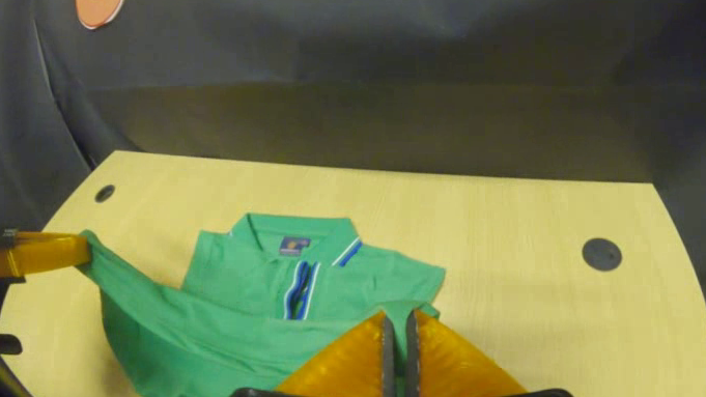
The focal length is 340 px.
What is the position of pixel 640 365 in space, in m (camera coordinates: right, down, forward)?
(0.269, 0.204, 0.193)

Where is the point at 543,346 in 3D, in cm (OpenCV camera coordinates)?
(17.3, 16.8, 25.1)

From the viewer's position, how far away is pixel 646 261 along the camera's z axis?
0.276m

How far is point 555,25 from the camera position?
22.8 cm

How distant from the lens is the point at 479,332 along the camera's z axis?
0.281m

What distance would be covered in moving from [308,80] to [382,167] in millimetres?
178

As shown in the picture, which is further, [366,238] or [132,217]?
[132,217]

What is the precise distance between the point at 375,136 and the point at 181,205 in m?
0.335

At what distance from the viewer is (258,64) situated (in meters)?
0.371

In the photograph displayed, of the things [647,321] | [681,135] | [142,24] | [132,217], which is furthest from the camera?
[132,217]

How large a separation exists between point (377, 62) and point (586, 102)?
237 mm

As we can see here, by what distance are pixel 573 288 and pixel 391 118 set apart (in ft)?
1.011

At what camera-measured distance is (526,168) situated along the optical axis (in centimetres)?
39.9

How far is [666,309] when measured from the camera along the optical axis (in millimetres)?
223

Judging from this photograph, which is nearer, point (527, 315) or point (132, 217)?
point (527, 315)

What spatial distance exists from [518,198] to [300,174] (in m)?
0.321

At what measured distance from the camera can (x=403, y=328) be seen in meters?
0.128

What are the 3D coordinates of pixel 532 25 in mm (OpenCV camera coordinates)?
(163, -183, 237)

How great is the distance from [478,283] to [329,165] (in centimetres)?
29.3

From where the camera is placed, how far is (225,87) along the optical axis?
1.359 ft

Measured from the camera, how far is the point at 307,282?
34.5 cm

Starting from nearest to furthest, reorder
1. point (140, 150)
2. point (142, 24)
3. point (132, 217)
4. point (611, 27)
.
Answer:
point (611, 27), point (142, 24), point (132, 217), point (140, 150)
